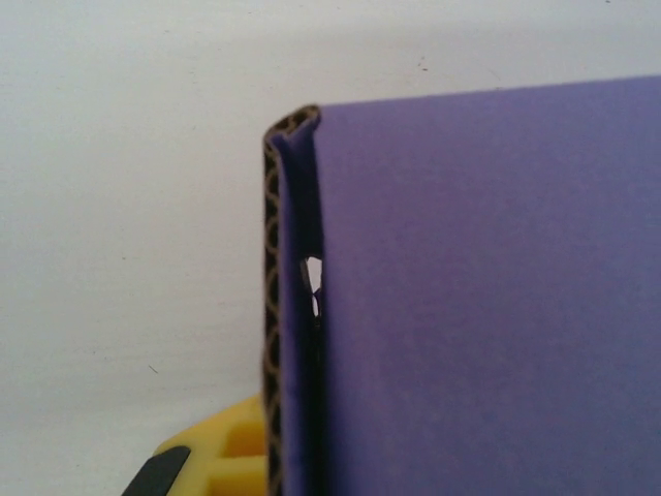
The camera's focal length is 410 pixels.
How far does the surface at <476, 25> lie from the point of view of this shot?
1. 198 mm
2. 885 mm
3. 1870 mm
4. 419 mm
1. 198 mm

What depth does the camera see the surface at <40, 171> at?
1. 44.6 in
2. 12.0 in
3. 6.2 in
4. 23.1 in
3. 6.2 in

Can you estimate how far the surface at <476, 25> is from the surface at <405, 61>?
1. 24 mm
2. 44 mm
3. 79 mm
2. 44 mm

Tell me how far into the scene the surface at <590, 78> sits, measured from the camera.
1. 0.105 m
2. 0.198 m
2. 0.198 m

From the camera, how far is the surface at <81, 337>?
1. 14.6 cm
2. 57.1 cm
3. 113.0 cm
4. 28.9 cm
1. 14.6 cm

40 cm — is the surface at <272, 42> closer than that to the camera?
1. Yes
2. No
1. Yes

